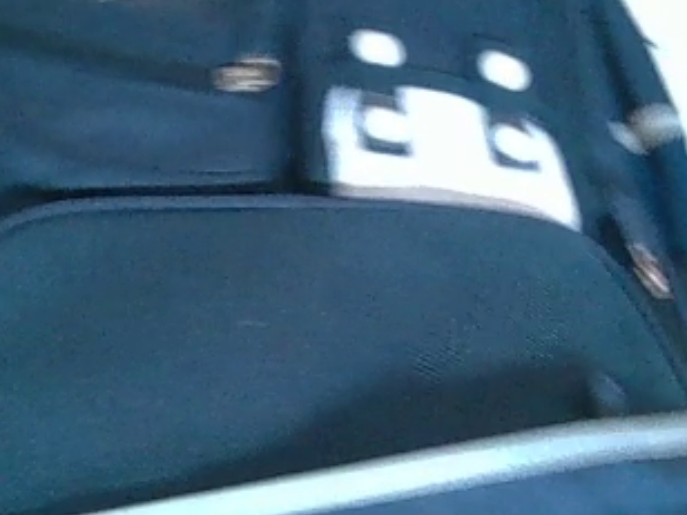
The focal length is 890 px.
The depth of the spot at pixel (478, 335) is 29.2 cm.
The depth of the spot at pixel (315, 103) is 31.3 cm.
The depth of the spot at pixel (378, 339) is 28.1 cm.
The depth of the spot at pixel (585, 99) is 39.0 cm.
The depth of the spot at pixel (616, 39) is 41.6 cm.
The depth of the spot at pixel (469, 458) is 26.9 cm.
